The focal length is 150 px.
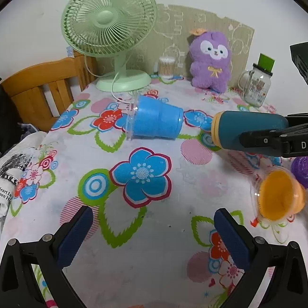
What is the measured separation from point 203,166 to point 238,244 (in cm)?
15.4

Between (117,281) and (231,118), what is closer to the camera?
(117,281)

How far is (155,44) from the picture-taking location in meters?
0.401

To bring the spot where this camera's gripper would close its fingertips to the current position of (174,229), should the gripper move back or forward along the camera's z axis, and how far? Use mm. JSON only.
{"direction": "forward", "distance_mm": 22}

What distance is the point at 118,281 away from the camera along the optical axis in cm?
10.5

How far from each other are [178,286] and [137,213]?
0.100m

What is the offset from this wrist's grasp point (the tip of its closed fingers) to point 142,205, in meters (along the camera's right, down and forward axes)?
(-0.012, 0.018, 0.041)

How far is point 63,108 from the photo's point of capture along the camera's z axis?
1.820 feet

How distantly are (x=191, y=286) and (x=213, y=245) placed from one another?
5.6 cm

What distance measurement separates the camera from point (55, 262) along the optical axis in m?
0.042

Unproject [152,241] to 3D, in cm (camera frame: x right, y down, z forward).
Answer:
(-0.1, 9.6, 13.9)

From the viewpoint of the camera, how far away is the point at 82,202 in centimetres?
16.5

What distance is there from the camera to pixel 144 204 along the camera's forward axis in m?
0.170

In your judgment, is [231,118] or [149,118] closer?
[231,118]

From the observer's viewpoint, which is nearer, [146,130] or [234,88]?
[146,130]

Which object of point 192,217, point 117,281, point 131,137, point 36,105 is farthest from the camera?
point 36,105

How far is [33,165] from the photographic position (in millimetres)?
196

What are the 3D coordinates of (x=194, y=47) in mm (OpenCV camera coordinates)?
(127, -337, 351)

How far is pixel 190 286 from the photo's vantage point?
0.339 feet

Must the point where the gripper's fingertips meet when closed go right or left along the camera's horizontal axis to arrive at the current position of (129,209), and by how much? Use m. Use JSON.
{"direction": "left", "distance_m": 0.028}

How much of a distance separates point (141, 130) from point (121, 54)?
0.291m

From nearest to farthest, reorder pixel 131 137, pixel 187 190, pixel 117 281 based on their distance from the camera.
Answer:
pixel 117 281 < pixel 187 190 < pixel 131 137

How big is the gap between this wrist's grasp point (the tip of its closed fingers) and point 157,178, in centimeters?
6.9

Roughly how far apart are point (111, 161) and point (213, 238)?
6.93 inches

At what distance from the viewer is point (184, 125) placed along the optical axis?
27.6 centimetres

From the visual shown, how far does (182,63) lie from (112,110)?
1.109 feet

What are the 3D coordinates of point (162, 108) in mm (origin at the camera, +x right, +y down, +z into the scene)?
(12, -67, 207)
